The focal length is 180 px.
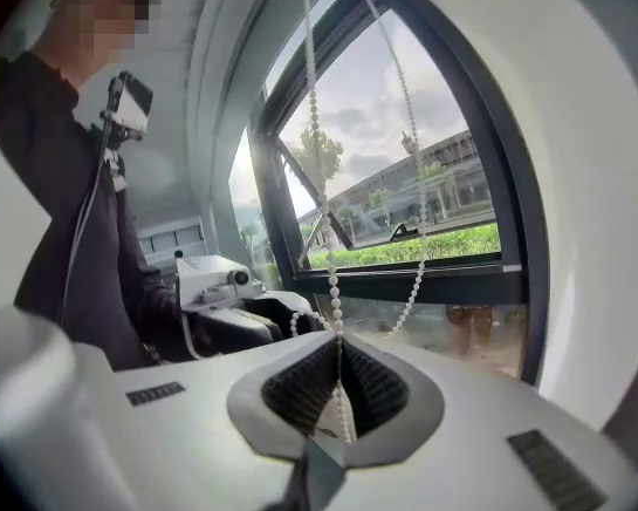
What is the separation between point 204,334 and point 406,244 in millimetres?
747

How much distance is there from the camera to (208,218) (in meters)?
3.182

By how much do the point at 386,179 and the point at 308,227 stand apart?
1.559 feet

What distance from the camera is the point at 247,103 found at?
0.779 m

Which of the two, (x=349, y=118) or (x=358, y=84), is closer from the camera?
(x=358, y=84)

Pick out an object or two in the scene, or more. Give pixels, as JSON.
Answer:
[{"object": "chain", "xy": [335, 293]}]

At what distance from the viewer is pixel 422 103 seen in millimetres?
378

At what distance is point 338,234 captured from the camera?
981 mm

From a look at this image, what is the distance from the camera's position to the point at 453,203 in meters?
0.498

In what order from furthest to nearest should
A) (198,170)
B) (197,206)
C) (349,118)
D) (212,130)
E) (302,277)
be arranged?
(197,206), (198,170), (212,130), (302,277), (349,118)

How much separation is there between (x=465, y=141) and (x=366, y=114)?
35.0 cm

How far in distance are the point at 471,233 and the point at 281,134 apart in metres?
0.979

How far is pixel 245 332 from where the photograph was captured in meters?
0.124

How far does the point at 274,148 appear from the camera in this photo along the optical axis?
848 mm

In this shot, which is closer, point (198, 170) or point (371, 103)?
point (371, 103)

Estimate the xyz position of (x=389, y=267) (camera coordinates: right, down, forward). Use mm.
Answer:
(178, 33, 426)

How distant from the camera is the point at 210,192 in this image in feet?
9.209

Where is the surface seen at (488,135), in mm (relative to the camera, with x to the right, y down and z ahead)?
(255, -184, 163)
